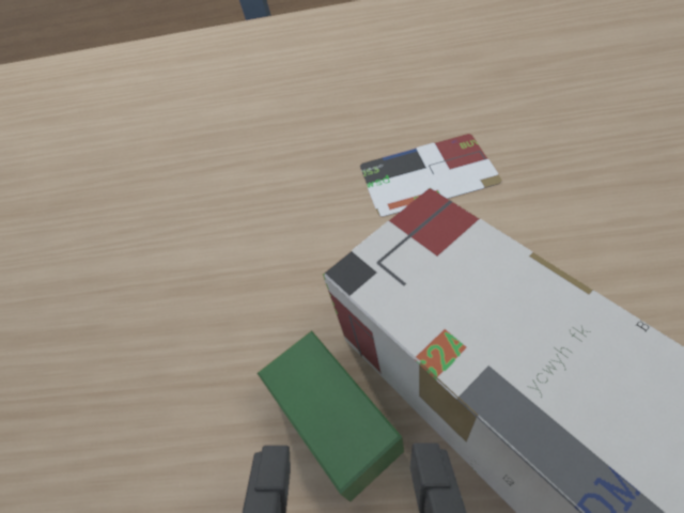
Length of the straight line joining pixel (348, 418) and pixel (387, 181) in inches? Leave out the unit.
6.8
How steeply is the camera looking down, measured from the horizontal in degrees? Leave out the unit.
54
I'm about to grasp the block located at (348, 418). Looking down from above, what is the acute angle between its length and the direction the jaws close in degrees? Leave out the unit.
53
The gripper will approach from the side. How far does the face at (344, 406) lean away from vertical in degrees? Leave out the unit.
90
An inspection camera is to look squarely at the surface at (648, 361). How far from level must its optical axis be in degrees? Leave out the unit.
90
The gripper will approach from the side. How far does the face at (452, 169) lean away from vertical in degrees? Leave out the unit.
90
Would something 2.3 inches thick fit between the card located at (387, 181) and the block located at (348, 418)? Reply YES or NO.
YES.
